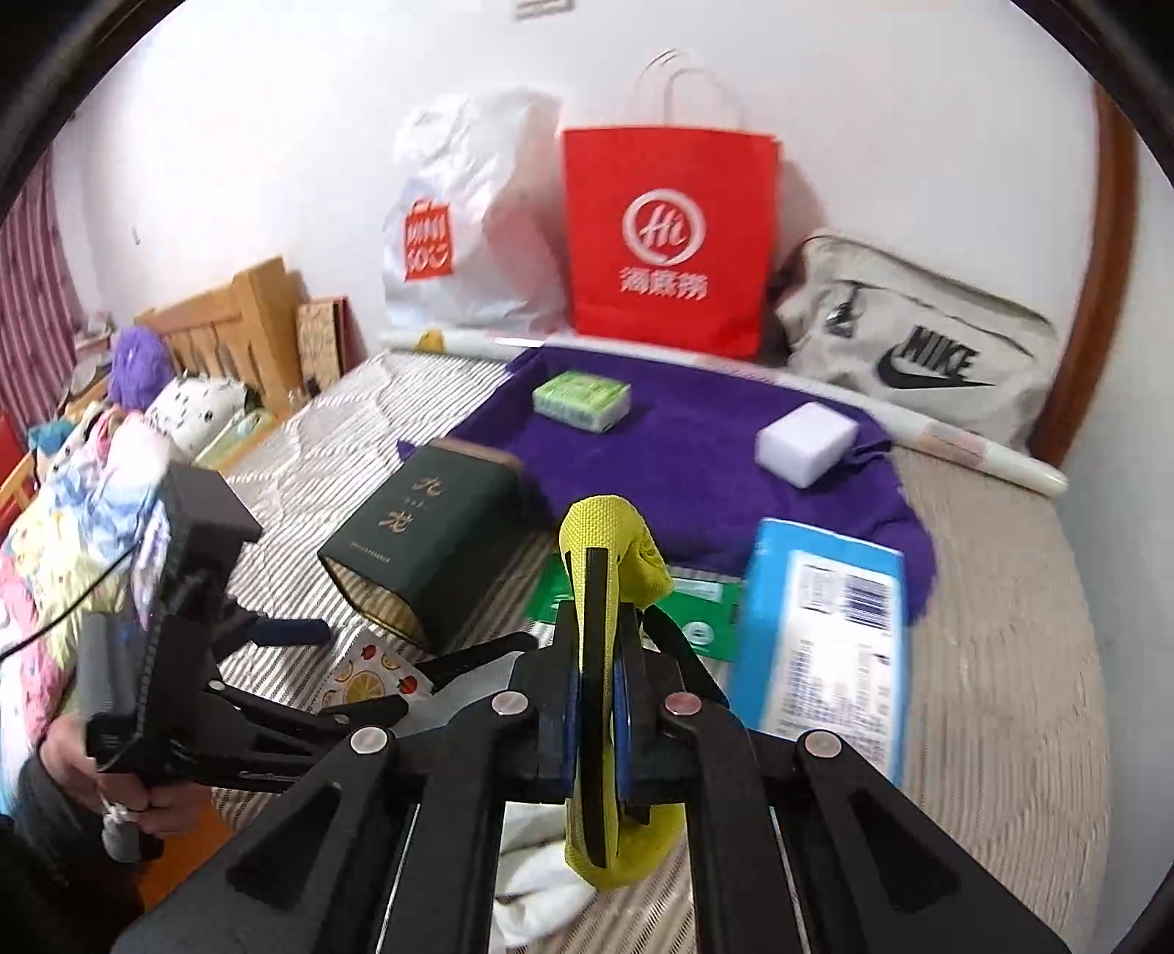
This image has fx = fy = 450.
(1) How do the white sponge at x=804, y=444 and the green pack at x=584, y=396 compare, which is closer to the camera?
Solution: the white sponge
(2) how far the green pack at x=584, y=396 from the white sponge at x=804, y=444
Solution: about 19 centimetres
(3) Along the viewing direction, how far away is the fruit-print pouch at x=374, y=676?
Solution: about 22 centimetres
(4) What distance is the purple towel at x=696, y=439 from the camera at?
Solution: about 39 centimetres
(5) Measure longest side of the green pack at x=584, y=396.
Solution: about 9 centimetres
